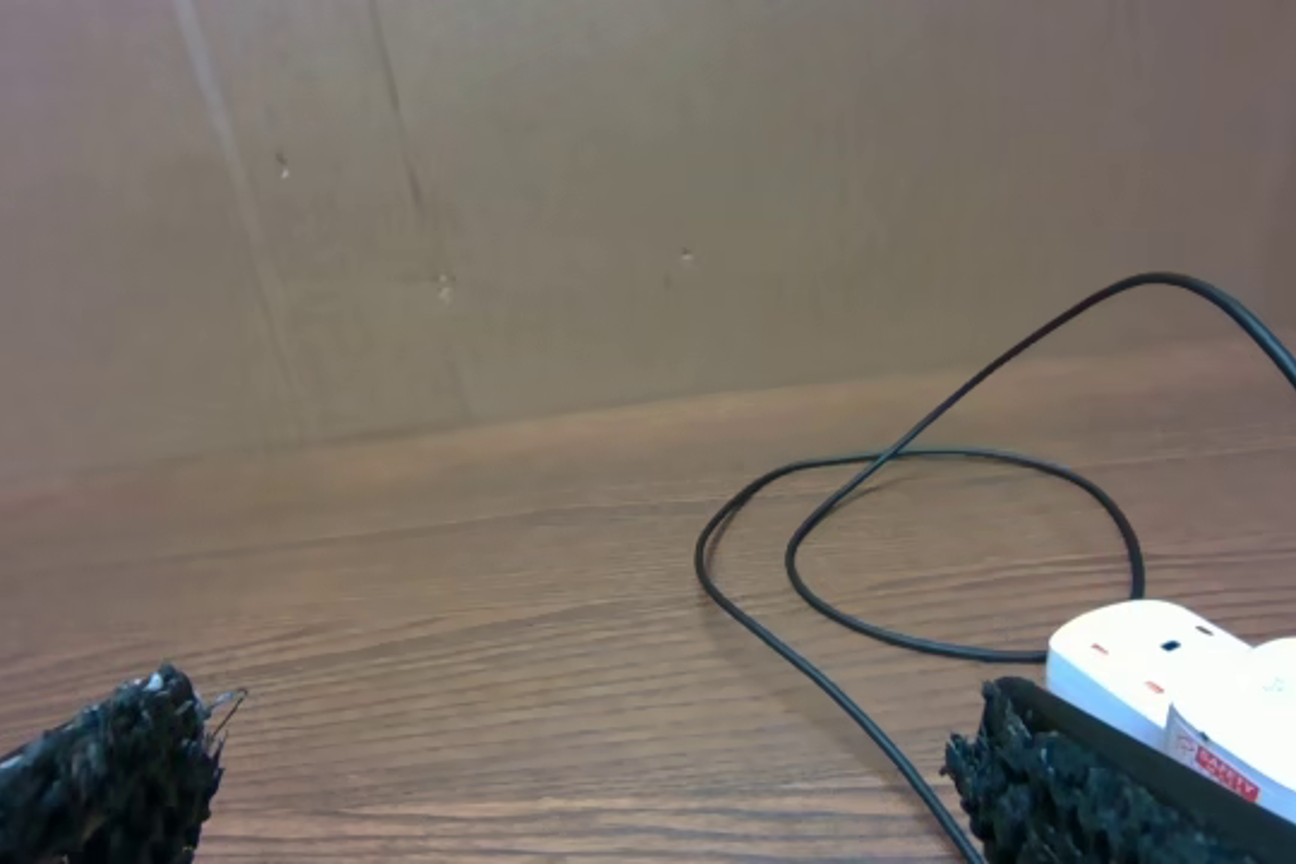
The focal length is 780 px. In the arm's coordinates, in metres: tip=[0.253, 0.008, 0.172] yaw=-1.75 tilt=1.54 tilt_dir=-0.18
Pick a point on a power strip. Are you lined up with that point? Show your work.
Power strip: pixel (1246, 709)
Spot straight below the gripper: below the picture
Gap right in the picture ≈ 0.173 m
Gap up in the picture ≈ 0.099 m
Picture right, in the arm's axes = (cos(yaw), sin(yaw)) = (cos(-1.75), sin(-1.75)) = (-0.178, -0.984)
Picture up, in the arm's axes = (-sin(yaw), cos(yaw)) = (0.984, -0.178)
Move = gap right × picture right + gap up × picture up = 0.173 × (-0.178, -0.984) + 0.099 × (0.984, -0.178) = (0.067, -0.188) m
Goal = tip + move = (0.253, 0.008) + (0.067, -0.188) = (0.320, -0.180) m
Distance to move = √(0.067² + (-0.188)²) = 0.200 m
Lined up (within 0.02 m)? 0.200 ≥ 0.02, so no
